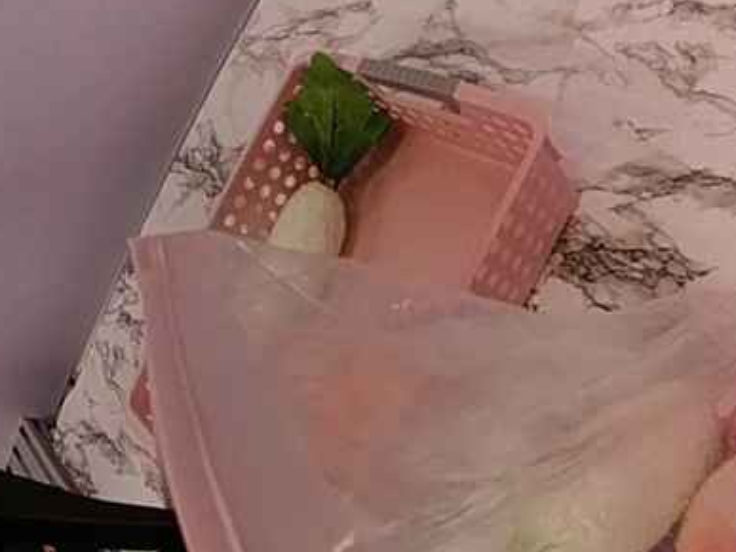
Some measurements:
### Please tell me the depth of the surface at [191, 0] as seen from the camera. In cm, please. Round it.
67 cm

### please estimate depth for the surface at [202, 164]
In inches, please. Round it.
24 in

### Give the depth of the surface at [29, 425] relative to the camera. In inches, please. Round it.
28 in

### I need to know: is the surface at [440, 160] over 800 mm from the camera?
no

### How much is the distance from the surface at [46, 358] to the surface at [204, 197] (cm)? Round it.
30 cm

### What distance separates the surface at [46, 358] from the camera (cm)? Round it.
70 cm

